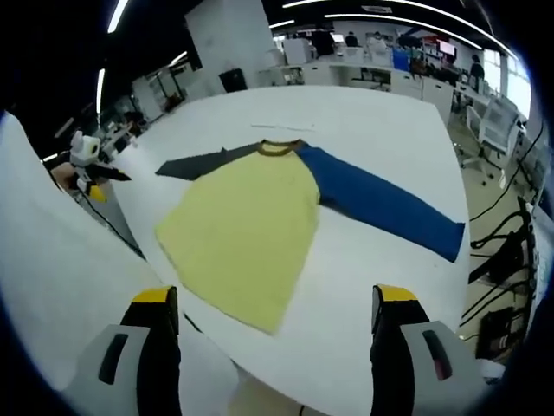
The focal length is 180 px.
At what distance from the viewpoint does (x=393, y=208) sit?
11.16 inches

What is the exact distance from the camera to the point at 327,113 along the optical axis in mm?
595

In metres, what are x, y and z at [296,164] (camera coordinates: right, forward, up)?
(0.052, 0.427, 0.105)

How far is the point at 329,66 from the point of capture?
170.2cm

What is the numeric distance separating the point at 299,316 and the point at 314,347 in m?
0.05

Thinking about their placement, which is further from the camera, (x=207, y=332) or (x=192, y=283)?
(x=192, y=283)

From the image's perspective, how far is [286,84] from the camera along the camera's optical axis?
2.60 meters

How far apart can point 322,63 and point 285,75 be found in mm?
953

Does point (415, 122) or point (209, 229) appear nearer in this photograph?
point (209, 229)

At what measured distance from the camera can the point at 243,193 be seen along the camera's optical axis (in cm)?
40.5

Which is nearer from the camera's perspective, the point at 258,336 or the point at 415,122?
the point at 258,336

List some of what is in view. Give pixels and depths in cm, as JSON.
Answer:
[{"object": "blue sleeve", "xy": [381, 204], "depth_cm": 29.7}, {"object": "dark-trimmed collar", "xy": [279, 147], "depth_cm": 49.4}]

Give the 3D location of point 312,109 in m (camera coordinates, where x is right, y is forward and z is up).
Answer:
(0.154, 0.650, 0.396)

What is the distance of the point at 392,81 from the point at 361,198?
2.13 m

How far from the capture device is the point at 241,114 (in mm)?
794

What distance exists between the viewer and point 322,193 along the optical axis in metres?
0.35

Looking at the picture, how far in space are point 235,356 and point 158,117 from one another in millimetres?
6569

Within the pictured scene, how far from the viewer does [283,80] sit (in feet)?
8.30
